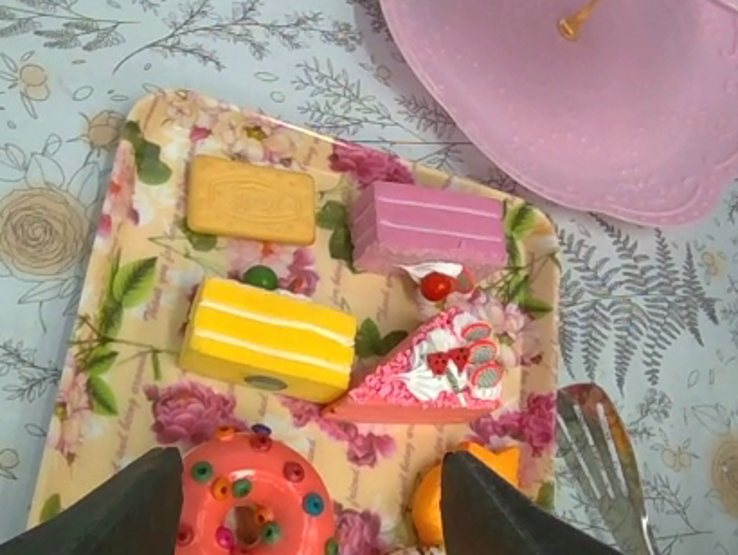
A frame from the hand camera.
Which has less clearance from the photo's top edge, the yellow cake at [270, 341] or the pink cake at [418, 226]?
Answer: the pink cake
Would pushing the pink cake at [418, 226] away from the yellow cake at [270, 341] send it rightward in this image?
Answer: yes
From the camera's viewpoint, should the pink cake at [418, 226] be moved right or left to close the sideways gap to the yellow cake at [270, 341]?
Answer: left
